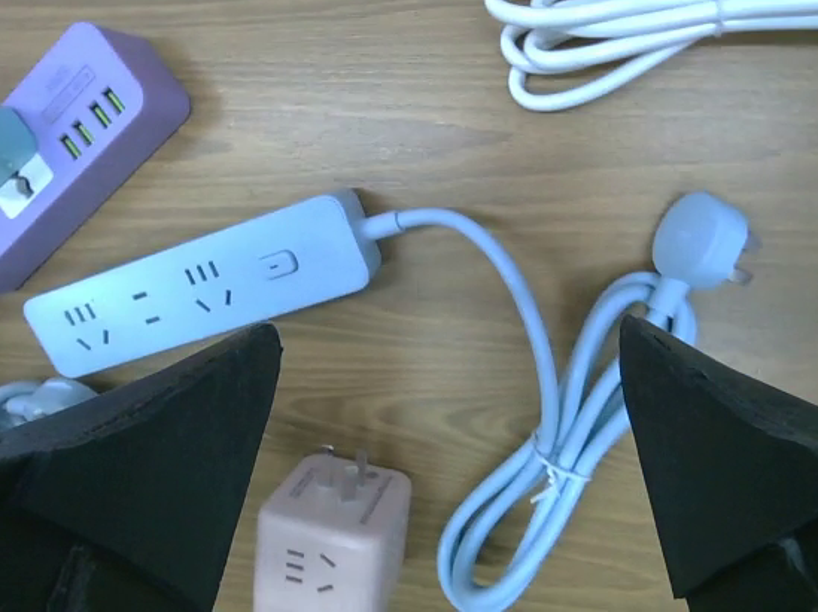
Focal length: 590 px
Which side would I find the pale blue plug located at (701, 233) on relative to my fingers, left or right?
right
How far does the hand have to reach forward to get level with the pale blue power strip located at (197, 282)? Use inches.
3.1 inches
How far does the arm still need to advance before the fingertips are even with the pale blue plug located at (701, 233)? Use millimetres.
69 millimetres
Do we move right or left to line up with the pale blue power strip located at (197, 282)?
left
